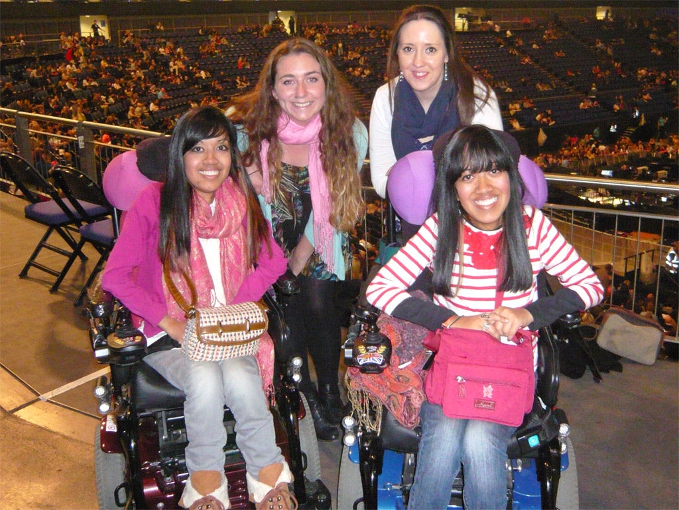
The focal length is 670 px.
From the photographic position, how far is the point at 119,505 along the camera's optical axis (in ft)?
7.42

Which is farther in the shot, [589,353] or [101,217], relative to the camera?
[101,217]

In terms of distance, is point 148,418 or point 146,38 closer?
point 148,418

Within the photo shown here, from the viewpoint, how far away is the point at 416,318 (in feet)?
6.63

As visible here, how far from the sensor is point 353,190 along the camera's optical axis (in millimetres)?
2670

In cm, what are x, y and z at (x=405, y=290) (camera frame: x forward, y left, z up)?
(214, -21, -11)

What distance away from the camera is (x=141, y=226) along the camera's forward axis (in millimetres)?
2260

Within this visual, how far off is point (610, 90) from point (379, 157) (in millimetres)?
24213

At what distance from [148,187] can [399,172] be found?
0.86 metres

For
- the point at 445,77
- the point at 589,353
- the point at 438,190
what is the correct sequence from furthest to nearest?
the point at 589,353 > the point at 445,77 > the point at 438,190

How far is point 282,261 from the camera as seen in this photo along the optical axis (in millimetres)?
2480

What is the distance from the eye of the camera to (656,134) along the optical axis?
20.9 metres

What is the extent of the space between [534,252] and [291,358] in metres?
0.89

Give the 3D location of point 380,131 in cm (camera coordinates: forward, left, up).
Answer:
(262, -16, 48)

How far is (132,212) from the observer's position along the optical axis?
2268 millimetres

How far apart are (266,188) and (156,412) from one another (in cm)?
93

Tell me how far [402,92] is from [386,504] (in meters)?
1.46

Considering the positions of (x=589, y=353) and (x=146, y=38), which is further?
(x=146, y=38)

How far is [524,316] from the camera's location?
195cm

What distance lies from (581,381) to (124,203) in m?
2.32

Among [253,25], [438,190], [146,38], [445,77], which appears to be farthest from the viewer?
[253,25]

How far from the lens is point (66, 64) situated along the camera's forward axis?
18391 millimetres

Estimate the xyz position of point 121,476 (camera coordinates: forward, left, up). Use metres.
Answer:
(2.39, 0.78, -0.79)
